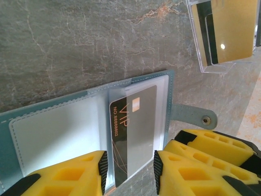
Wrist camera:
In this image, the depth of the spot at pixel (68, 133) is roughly 109 mm.
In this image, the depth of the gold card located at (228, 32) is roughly 172 mm.
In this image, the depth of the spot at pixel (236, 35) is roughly 173 mm.
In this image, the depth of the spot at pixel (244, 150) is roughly 135 mm.
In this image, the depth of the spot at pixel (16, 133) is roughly 88 mm.
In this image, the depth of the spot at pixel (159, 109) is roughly 168 mm.
